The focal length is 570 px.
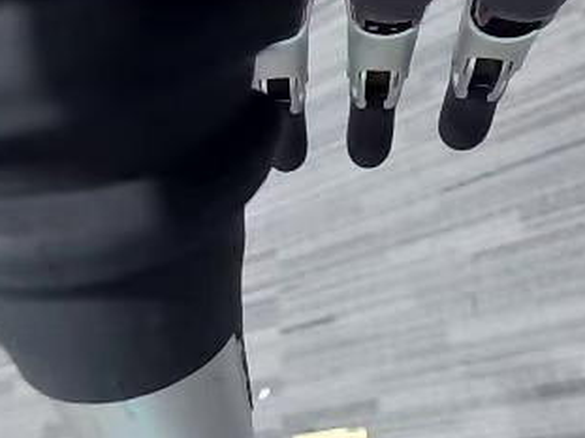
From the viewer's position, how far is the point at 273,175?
3.280 ft

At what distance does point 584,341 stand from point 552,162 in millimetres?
232

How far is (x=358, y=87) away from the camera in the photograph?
17.2cm

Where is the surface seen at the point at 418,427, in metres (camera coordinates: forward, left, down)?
(0.672, -0.153, 0.255)

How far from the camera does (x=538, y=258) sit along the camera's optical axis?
0.679 m

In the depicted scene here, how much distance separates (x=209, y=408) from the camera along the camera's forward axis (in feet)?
0.217

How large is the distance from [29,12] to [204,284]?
3.0cm

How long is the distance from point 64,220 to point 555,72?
833 millimetres

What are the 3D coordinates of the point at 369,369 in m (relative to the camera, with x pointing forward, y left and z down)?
(0.743, -0.102, 0.200)

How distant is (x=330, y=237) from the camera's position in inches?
34.38

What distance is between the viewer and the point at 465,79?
6.30 inches

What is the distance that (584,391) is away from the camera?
59.1 cm

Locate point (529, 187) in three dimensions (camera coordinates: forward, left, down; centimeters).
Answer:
(72.7, -29.9, -4.0)

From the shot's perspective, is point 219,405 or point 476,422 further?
point 476,422

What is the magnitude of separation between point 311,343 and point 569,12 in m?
0.572

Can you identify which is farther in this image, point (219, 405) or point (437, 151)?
point (437, 151)

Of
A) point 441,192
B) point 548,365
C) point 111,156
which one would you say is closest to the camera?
point 111,156

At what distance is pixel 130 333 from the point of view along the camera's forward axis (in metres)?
0.058

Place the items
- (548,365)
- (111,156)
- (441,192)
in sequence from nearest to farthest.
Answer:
(111,156), (548,365), (441,192)

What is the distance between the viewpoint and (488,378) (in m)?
0.652

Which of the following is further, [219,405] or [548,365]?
[548,365]

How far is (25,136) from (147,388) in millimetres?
29
